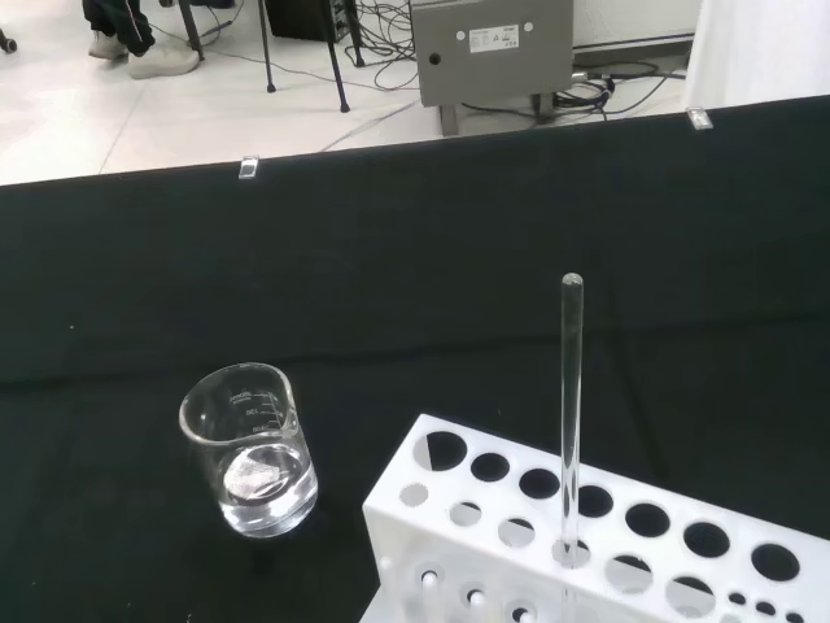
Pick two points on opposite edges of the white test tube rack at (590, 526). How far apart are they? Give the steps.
True span ≈ 19.9 cm
Opposite edges: (365, 518), (756, 518)
Span in pixels = 756 − 365 = 391 px
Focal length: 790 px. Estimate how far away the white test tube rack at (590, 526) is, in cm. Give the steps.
Distance from the camera = focal length × true span ÷ span in pixels = 790 × 19.9 ÷ 391 = 40.2 cm
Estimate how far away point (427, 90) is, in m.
2.28
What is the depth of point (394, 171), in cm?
85.3
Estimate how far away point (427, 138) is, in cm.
240.4
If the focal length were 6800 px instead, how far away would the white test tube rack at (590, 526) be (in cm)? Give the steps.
Distance from the camera = focal length × true span ÷ span in pixels = 6800 × 19.9 ÷ 391 = 346.1 cm
